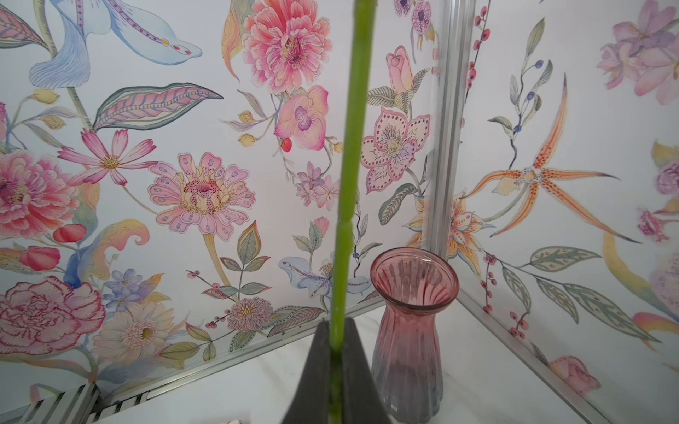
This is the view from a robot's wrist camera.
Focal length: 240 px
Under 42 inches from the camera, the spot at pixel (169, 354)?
Yes.
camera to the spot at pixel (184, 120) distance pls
I'd say 34 centimeters.
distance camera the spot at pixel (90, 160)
The spot at pixel (90, 160) sits about 32 centimeters away.
